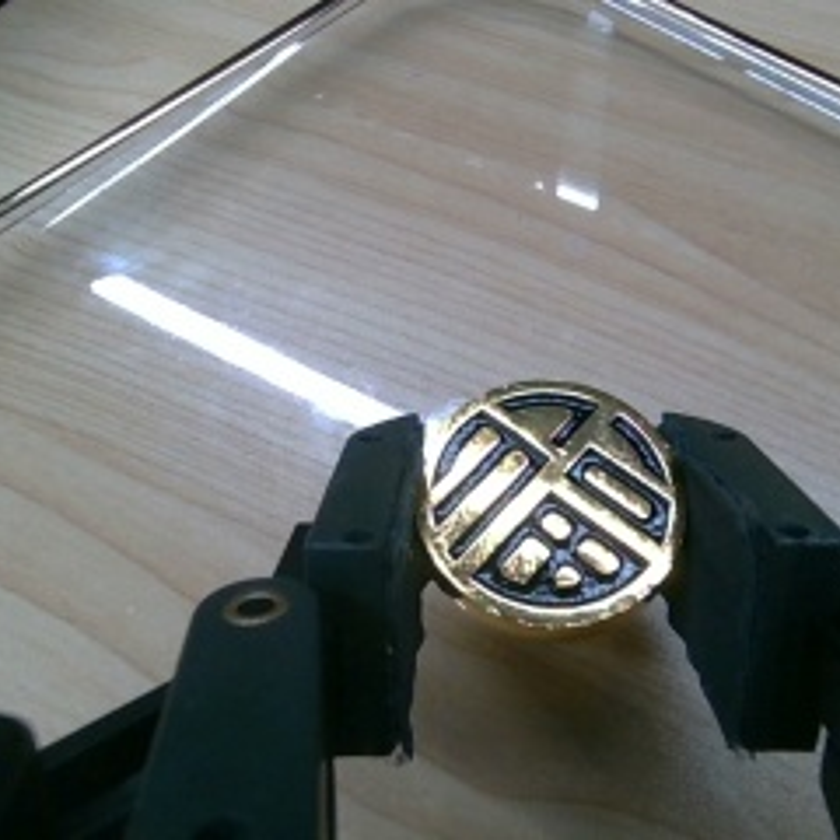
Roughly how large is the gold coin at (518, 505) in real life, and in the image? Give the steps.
Real span ≈ 2.9 cm
Endpoints: (425, 505), (677, 505)
Span in pixels = 677 - 425 = 252 px
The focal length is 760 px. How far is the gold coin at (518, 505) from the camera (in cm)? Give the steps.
Distance from the camera = focal length × real span / span in pixels = 760 × 2.9 / 252 = 8.7 cm
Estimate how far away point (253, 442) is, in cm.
13.6
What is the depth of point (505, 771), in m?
0.108
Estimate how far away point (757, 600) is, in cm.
7.1
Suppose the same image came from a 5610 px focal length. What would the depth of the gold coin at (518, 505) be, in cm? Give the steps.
Distance from the camera = focal length × real span / span in pixels = 5610 × 2.9 / 252 = 64.6 cm
